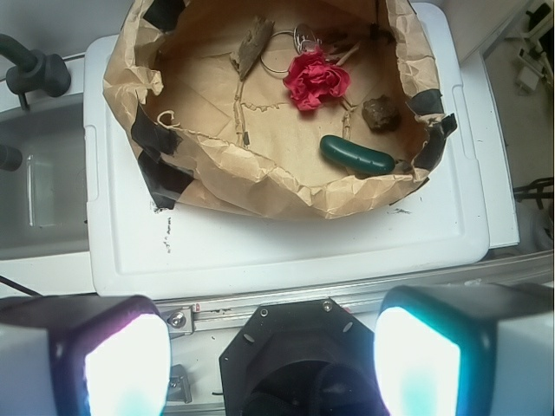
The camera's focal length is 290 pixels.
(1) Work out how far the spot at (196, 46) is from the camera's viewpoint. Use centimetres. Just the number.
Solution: 30.6
